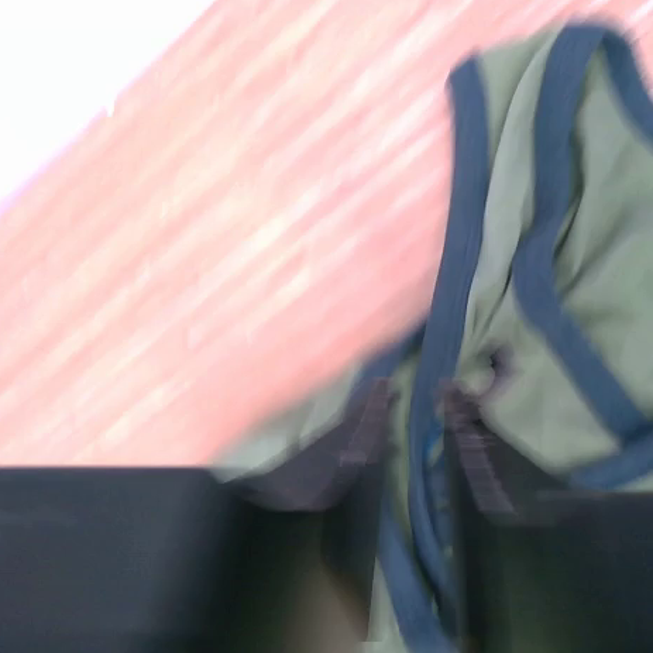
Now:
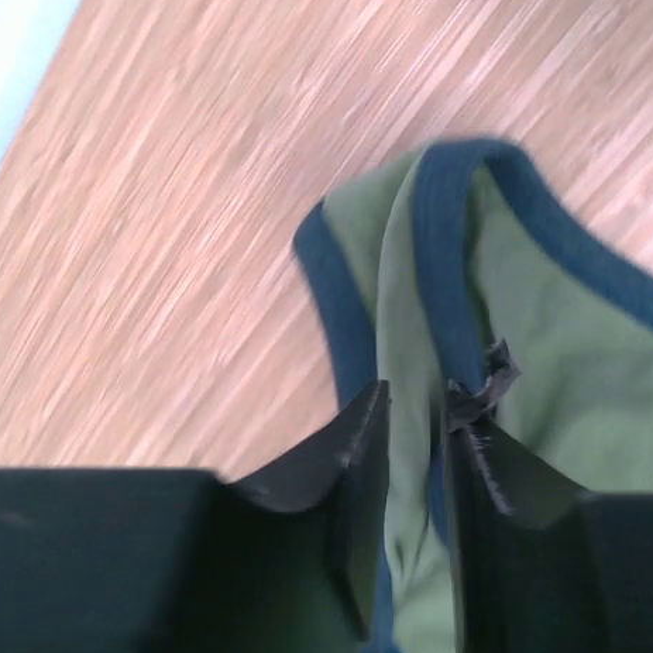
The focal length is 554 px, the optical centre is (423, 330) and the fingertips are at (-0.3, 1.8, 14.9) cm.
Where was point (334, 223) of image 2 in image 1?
[482, 71]
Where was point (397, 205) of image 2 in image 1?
[532, 65]
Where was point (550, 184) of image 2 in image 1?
[643, 79]
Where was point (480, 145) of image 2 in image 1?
[601, 37]
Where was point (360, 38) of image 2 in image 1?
out of view
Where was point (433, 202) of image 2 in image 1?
[560, 66]
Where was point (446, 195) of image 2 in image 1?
[571, 63]
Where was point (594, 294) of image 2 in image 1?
out of view
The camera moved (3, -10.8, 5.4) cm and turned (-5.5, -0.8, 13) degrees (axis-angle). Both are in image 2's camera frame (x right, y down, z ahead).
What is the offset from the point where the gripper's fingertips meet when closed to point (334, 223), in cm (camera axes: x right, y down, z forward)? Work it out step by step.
Same point in image 1: (482, 71)
Lens distortion: small
Without the rotation = (482, 71) rotated by (5.5, 0.8, -13) degrees = (424, -5)
Shift in y = -5 - 223 = -228 px
Pixels from centre = -5 - 330 = -335 px
Depth = (focal length * move down - pixels from centre * move ahead) / shift = (554 * (-10.8) - (-335) * 5.4) / (-228) = (-5983.2 - (-1809)) / (-228) = -4174.2 / (-228) = 18.3 cm
Right of the camera = (x - centre x) * depth / focal length = (334 - 423) * 18.3 / 554 = -2.9 cm
Down from the camera = (y - centre y) * depth / focal length = (223 - 330) * 18.3 / 554 = -3.5 cm
Offset = (right, down, depth) - fingertips = (-2.9, -3.5, 18.3) - (-0.3, 1.8, 14.9) = (-2.6, -5.3, 3.4) cm
Between the fingers? no
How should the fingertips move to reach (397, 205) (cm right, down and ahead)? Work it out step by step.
Same point in image 1: (532, 65)
Lens distortion: small
Without the rotation = (532, 65) rotated by (5.5, 0.8, -13) degrees = (474, -24)
Shift in y = -24 - 205 = -229 px
Pixels from centre = -24 - 330 = -354 px
Depth = (focal length * move down - pixels from centre * move ahead) / shift = (554 * (-10.8) - (-354) * 5.4) / (-229) = (-5983.2 - (-1911.6)) / (-229) = -4071.6 / (-229) = 17.8 cm
Right of the camera = (x - centre x) * depth / focal length = (397 - 423) * 17.8 / 554 = -0.8 cm
Down from the camera = (y - centre y) * depth / focal length = (205 - 330) * 17.8 / 554 = -4.0 cm
Offset = (right, down, depth) - fingertips = (-0.8, -4.0, 17.8) - (-0.3, 1.8, 14.9) = (-0.5, -5.8, 2.9) cm
Between the fingers? no
